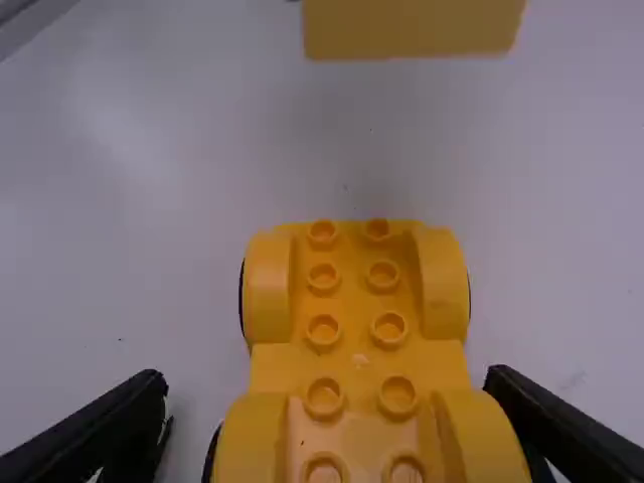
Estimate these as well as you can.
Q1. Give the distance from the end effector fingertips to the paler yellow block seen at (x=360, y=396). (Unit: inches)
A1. 0.4

